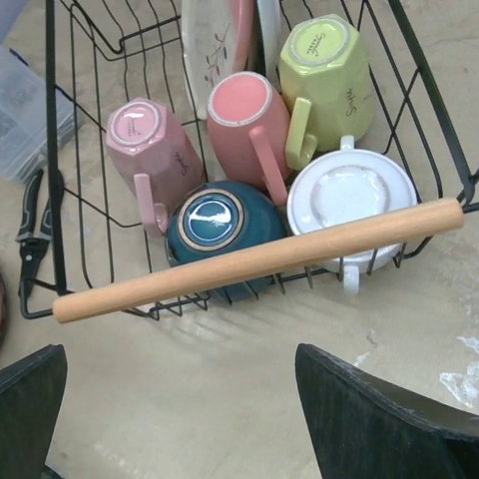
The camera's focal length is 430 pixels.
Input: Give the horizontal offset in the image from the fingertips to the white plate at pixel (207, 60). Use centimetres. Round it. Tell me briefly.
Output: From here, 3 centimeters to the right.
Input: Must the jaws be moved left so they line up with the teal bowl at pixel (228, 220)? Write 1 for yes and 0 for no.
Output: 0
Input: The gripper tips — how far from the yellow-green mug at pixel (324, 67) (centimetres)? Round it. Tell me briefly.
Output: Looks like 30 centimeters.
